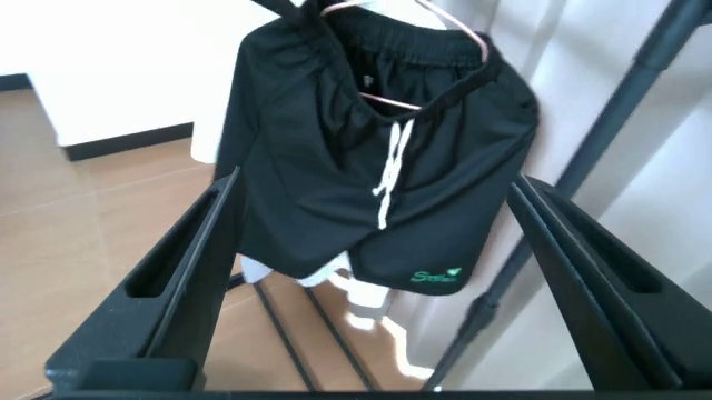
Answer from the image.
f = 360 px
Input: What is the true 3D distance from the spot at pixel (69, 295) to the spot at pixel (77, 251)? No need to be exact. Spell it out.
Output: Nineteen centimetres.
Input: What is the true 3D distance from the spot at pixel (522, 46) to the spot at pixel (194, 217)? No need to be exact. Spell it out.
Output: Sixty centimetres.
Input: What is the true 3D distance from the spot at pixel (518, 36) to the spot at pixel (577, 219)? No need to be exact. Spell it out.
Output: Fifty-four centimetres.
Input: Tell me the distance from the viewpoint to the spot at pixel (577, 219). No need to be exact. Spell it out.
Output: Thirteen centimetres.
Input: In this picture, how far from the camera is the spot at pixel (518, 36)? No need to be exact. Spell it out.
Output: Fifty-six centimetres.
Input: Which has more distance from the camera: the spot at pixel (522, 46) or the spot at pixel (194, 217)?
Output: The spot at pixel (522, 46).
Input: Work out how far the spot at pixel (13, 255) is from the camera's viewpoint. No need to be exact. Spell it out.
Output: One hundred twenty-six centimetres.
